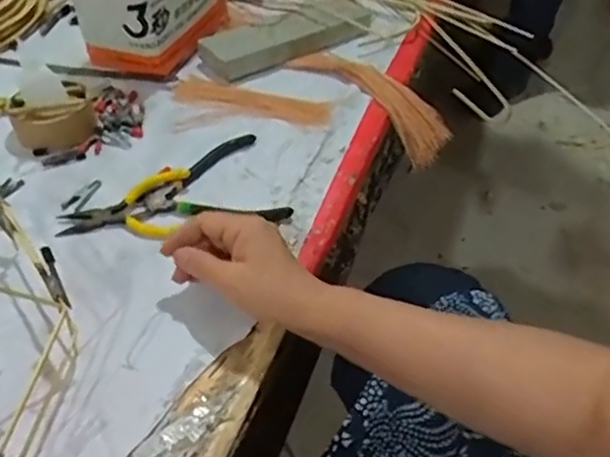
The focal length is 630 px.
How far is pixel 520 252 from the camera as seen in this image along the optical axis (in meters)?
1.579

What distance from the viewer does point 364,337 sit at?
439mm

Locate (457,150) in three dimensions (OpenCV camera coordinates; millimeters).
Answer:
(373, -190, 1533)

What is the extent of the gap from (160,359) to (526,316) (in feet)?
3.663

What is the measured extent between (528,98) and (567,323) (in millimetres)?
726

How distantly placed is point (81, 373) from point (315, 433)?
752 mm

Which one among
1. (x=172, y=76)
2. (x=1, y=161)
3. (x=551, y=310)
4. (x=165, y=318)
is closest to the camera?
(x=165, y=318)

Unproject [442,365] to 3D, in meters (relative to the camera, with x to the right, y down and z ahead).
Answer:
(0.093, 0.093, 0.425)

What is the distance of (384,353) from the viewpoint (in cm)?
43.9

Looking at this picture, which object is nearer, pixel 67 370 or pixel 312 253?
pixel 67 370

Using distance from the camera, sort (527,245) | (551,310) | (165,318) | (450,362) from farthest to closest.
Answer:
1. (527,245)
2. (551,310)
3. (165,318)
4. (450,362)

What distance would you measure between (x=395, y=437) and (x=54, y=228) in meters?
0.351

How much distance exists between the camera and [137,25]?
0.680 m

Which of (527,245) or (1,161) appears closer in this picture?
(1,161)

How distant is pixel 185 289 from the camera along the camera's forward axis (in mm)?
508

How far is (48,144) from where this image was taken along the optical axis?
644 millimetres

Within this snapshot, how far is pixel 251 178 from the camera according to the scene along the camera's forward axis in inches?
24.20

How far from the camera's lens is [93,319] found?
0.496 metres

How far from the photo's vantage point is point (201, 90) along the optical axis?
71.6cm

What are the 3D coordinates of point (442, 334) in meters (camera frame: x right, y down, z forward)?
(0.093, 0.072, 0.425)

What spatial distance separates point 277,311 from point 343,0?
22.09 inches

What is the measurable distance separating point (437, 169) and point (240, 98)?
90.8 cm

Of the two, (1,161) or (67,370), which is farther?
(1,161)
